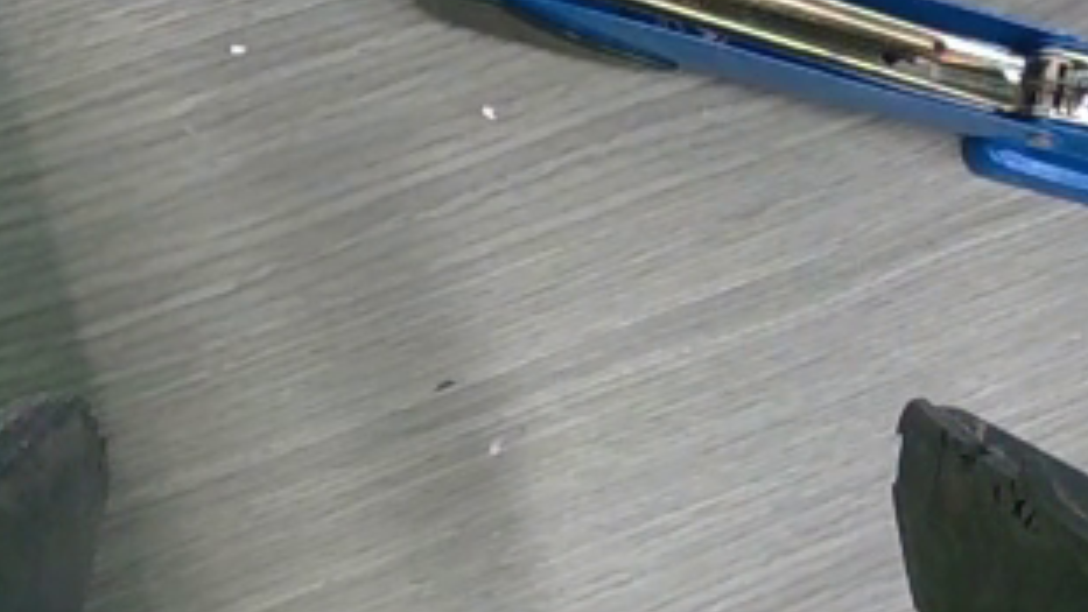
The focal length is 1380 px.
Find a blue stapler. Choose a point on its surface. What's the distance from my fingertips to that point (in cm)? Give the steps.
Where the fingertips would meet: at (493, 435), depth ≈ 14.9 cm
Blue stapler: at (1061, 117), depth ≈ 29.3 cm
Ahead = object depth − fingertip depth = 29.3 − 14.9 = 14.4 cm
Right of the fingertips ≈ 11.8 cm
Down from the fingertips ≈ -5.0 cm
Straight-line distance = √(ahead² + right² + down²) = √(14.4² + 11.8² + (-5.0)²) = 19.3 cm
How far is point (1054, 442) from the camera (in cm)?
31.5
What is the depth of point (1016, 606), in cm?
11.5
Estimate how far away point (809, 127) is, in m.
0.313
